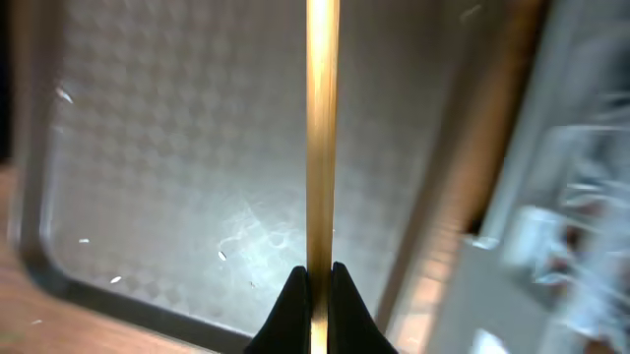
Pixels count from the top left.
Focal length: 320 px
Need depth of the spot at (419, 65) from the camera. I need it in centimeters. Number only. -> 20.2
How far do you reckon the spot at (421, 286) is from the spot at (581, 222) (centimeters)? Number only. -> 10.5
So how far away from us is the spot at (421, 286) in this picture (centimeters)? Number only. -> 22.3
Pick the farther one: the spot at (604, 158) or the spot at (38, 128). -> spot at (38, 128)
